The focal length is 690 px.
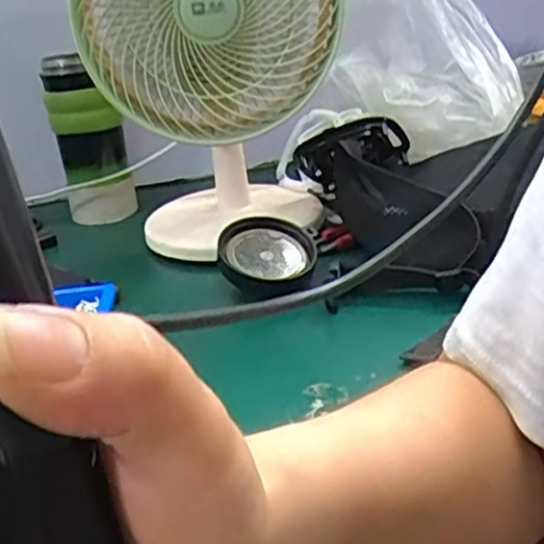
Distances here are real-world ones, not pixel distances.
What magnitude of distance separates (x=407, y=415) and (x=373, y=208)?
37.1 cm

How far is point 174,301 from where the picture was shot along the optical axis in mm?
620

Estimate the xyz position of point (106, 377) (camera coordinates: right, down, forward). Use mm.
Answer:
(-27, 18, 114)

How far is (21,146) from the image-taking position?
1022 millimetres

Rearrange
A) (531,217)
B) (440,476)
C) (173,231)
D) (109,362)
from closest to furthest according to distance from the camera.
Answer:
(109,362)
(440,476)
(531,217)
(173,231)

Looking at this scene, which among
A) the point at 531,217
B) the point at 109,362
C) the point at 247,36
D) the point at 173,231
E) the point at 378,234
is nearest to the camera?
the point at 109,362

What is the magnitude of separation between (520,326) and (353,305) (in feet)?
0.900

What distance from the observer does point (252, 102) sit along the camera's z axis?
63.1 centimetres

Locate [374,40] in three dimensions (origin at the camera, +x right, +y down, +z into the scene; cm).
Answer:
(11.5, -26.0, 76.9)

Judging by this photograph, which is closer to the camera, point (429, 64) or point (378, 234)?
point (378, 234)

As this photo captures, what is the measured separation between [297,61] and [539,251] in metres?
0.356

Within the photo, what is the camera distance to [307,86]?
1.960 feet

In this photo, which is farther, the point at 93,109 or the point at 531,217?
the point at 93,109

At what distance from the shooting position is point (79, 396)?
0.111 meters

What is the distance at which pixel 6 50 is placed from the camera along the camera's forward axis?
0.760m

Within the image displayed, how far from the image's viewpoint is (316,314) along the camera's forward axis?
551 mm

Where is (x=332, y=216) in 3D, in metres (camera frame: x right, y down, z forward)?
(0.065, -0.060, 0.739)

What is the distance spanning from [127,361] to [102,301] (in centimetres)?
41.6

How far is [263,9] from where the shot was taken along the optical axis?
22.77 inches

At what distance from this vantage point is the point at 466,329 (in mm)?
321

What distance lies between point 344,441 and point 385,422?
1.62 inches

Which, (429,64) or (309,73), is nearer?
(309,73)

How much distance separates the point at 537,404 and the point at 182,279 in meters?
0.427
